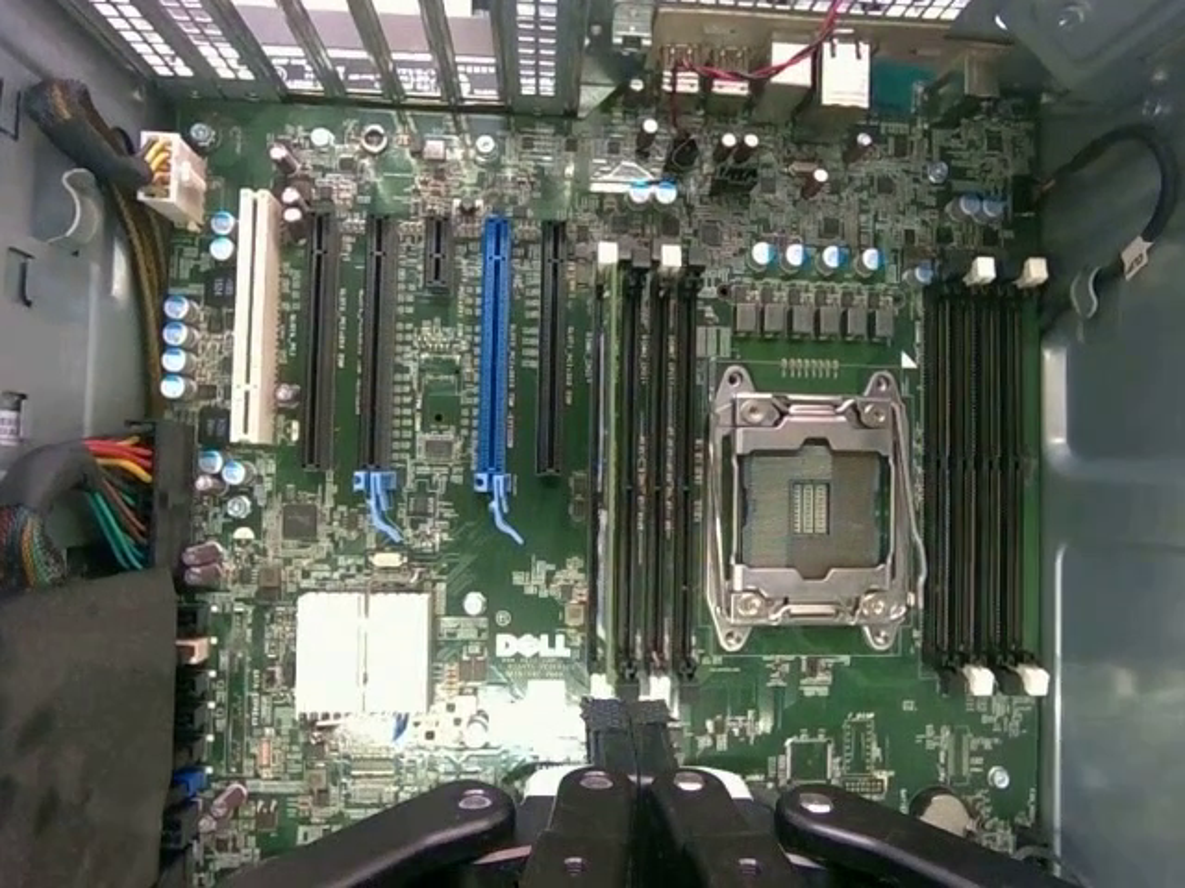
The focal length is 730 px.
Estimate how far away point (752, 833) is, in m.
0.09
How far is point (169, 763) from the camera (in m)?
0.23
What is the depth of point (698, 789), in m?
0.10
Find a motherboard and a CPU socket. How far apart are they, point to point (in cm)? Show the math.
Motherboard: pixel (561, 415), depth ≈ 26.3 cm
CPU socket: pixel (811, 526), depth ≈ 26.8 cm
Difference in the image plane ≈ 10.0 cm
Depth difference = 26.8 − 26.3 = 0.5 cm
Total distance = √(difference in the image plane² + depth difference²) = √(10.0² + 0.5²) = 10.0 cm
